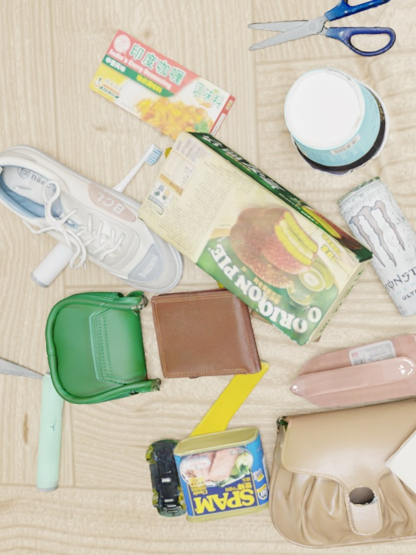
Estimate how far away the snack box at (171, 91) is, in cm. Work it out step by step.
Edge pixels: (103, 57), (220, 126)
True size across the view ≈ 15.7 cm
Apparent size = √((220 − 103)² + (126 − 57)²) = 136 px
Focal length ≈ 710 px
Depth = focal length × true size ÷ apparent size = 710 × 15.7 ÷ 136 = 82.0 cm
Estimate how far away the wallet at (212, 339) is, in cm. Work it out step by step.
Edge pixels: (155, 333), (254, 333)
True size across the view ≈ 11.3 cm
Apparent size = 254 − 155 = 99 px
Depth = focal length × true size ÷ apparent size = 710 × 11.3 ÷ 99 = 81.0 cm
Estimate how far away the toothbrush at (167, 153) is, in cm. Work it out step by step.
Edge pixels: (166, 149), (220, 289)
True size across the view ≈ 17.3 cm
Apparent size = √((220 − 166)² + (289 − 149)²) = 150 px
Depth = focal length × true size ÷ apparent size = 710 × 17.3 ÷ 150 = 81.9 cm
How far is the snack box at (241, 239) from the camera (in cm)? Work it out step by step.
Edge pixels: (160, 170), (342, 303)
True size across the view ≈ 23.9 cm
Apparent size = √((342 − 160)² + (303 − 170)²) = 225 px
Depth = focal length × true size ÷ apparent size = 710 × 23.9 ÷ 225 = 75.4 cm
